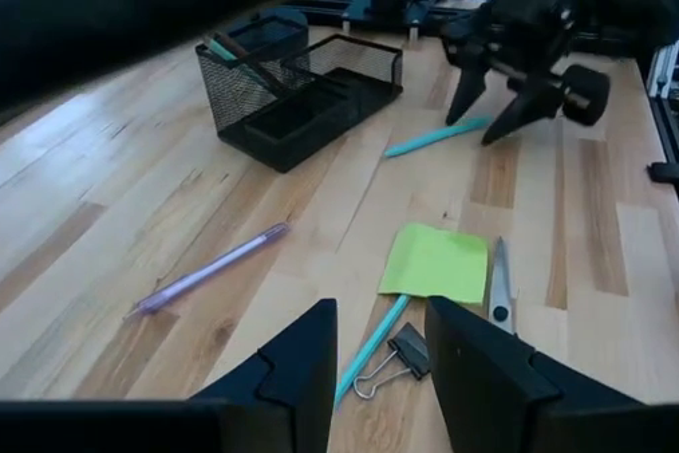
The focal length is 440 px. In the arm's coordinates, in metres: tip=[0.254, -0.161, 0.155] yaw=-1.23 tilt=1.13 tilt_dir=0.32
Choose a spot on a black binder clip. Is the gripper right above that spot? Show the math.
Black binder clip: at (409, 346)
Going straight down, the gripper lands: below the picture
Gap right in the picture ≈ 0.036 m
Gap up in the picture ≈ 0.090 m
Picture right, in the arm's axes = (cos(yaw), sin(yaw)) = (cos(-1.23), sin(-1.23)) = (0.334, -0.942)
Picture up, in the arm's axes = (-sin(yaw), cos(yaw)) = (0.942, 0.334)
Move = gap right × picture right + gap up × picture up = 0.036 × (0.334, -0.942) + 0.090 × (0.942, 0.334) = (0.097, -0.004) m
Goal = tip + move = (0.254, -0.161) + (0.097, -0.004) = (0.351, -0.165) m
Length of the move = √(0.097² + (-0.004)²) = 0.097 m
Lined up (within 0.02 m)? 0.097 ≥ 0.02, so no
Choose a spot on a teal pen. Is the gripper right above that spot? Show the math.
Teal pen: at (393, 314)
Going straight down, the gripper lands: below the picture
Gap right in the picture ≈ 0.028 m
Gap up in the picture ≈ 0.118 m
Picture right, in the arm's axes = (cos(yaw), sin(yaw)) = (cos(-1.23), sin(-1.23)) = (0.334, -0.942)
Picture up, in the arm's axes = (-sin(yaw), cos(yaw)) = (0.942, 0.334)
Move = gap right × picture right + gap up × picture up = 0.028 × (0.334, -0.942) + 0.118 × (0.942, 0.334) = (0.121, 0.013) m
Goal = tip + move = (0.254, -0.161) + (0.121, 0.013) = (0.375, -0.148) m
Length of the move = √(0.121² + 0.013²) = 0.122 m
Lined up (within 0.02 m)? 0.122 ≥ 0.02, so no
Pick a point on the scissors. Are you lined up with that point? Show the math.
Scissors: at (504, 284)
Going straight down, the gripper lands: below the picture
Gap right in the picture ≈ 0.114 m
Gap up in the picture ≈ 0.145 m
Picture right, in the arm's axes = (cos(yaw), sin(yaw)) = (cos(-1.23), sin(-1.23)) = (0.334, -0.942)
Picture up, in the arm's axes = (-sin(yaw), cos(yaw)) = (0.942, 0.334)
Move = gap right × picture right + gap up × picture up = 0.114 × (0.334, -0.942) + 0.145 × (0.942, 0.334) = (0.175, -0.059) m
Goal = tip + move = (0.254, -0.161) + (0.175, -0.059) = (0.429, -0.220) m
Length of the move = √(0.175² + (-0.059)²) = 0.185 m
Lined up (within 0.02 m)? 0.185 ≥ 0.02, so no
